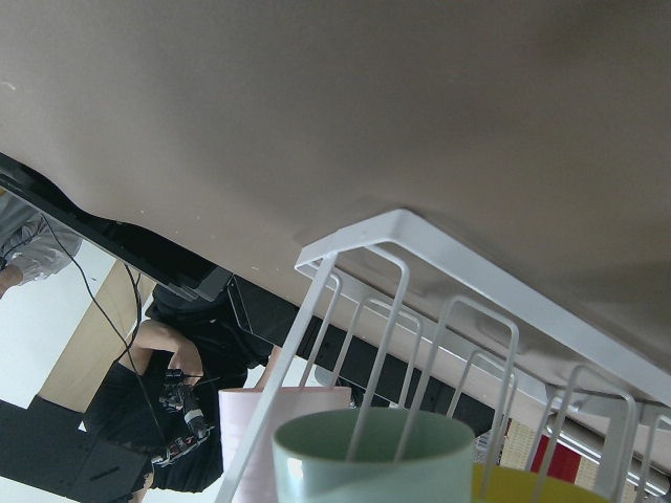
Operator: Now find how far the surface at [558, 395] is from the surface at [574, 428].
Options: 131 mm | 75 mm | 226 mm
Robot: 131 mm
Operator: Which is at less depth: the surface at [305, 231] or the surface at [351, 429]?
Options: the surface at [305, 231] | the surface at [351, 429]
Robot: the surface at [351, 429]
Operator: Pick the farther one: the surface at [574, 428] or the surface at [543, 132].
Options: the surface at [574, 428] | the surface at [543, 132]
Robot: the surface at [574, 428]
